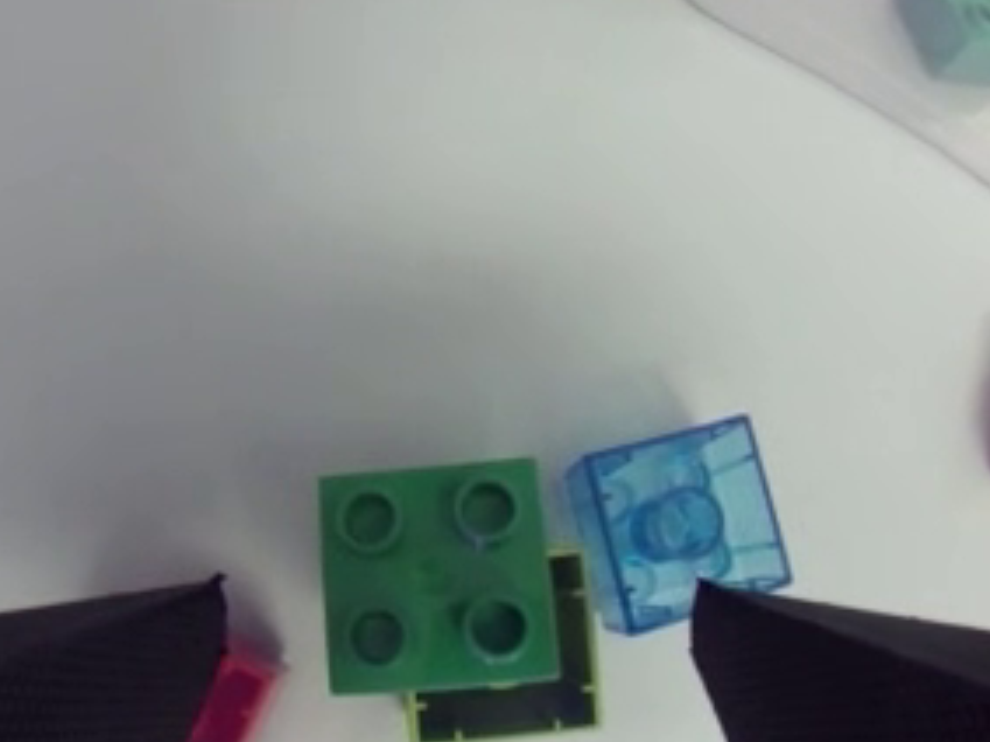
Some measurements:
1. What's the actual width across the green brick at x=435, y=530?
3.0 centimetres
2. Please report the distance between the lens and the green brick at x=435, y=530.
10.9 centimetres
